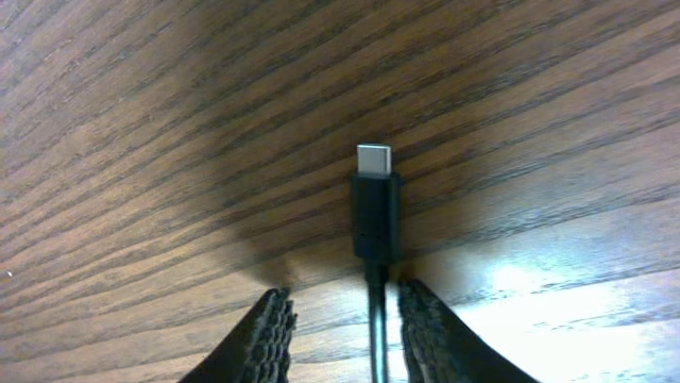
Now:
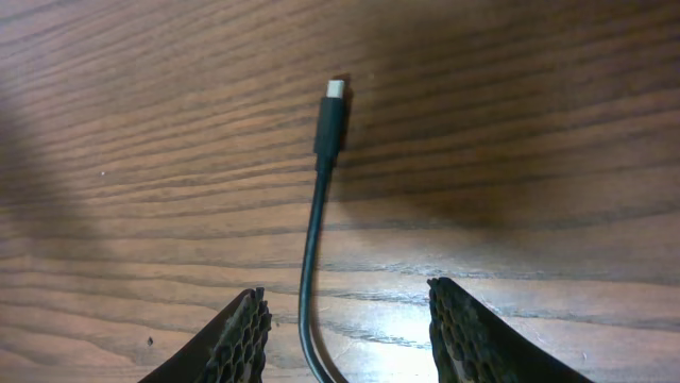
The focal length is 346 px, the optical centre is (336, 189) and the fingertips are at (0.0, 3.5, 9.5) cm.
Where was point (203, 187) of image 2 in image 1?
[162, 257]
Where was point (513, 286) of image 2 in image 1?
out of view
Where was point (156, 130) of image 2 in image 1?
[56, 195]
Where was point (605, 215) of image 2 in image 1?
out of view
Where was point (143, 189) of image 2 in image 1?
[78, 280]
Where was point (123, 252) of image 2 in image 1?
[88, 361]
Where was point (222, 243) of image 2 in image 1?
[219, 320]
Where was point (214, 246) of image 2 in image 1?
[209, 327]
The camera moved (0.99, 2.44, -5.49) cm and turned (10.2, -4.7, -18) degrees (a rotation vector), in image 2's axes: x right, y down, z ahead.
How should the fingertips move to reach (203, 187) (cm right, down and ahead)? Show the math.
In image 1: (162, 257)
Lens distortion: small
Corrected for the turn = (162, 257) rotated by (-10.2, 4.7, 18) degrees = (168, 265)
Parallax in y = 265 - 187 = 78 px
Pixels from centre = 265 - 189 = 76 px
Depth = (focal length × move down - pixels from centre × move ahead) / parallax = (346 × 2.44 - 76 × (-5.49)) / 78 = (844.24 - (-417.24)) / 78 = 1261.48 / 78 = 16.2 cm
Right of the camera = (x - centre x) × depth / focal length = (203 - 336) × 16.2 / 346 = -6.2 cm
Down from the camera = (y - centre y) × depth / focal length = (187 - 189) × 16.2 / 346 = -0.1 cm
Offset = (right, down, depth) - fingertips = (-6.2, -0.1, 16.2) - (0.0, 3.5, 9.5) = (-6.2, -3.6, 6.7) cm
Would closing now pinch that exact spot? no
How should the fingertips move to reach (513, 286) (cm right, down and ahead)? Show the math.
In image 1: out of view, so can't triangulate
Depth ≈ 12.2 cm
Right of the camera = (x - centre x) × depth / focal length = (513 - 336) × 12.2 / 346 = 6.2 cm
Down from the camera = (y - centre y) × depth / focal length = (286 - 189) × 12.2 / 346 = 3.4 cm
Offset = (right, down, depth) - fingertips = (6.2, 3.4, 12.2) - (0.0, 3.5, 9.5) = (6.2, -0.1, 2.7) cm
Would closing now pinch that exact spot? no
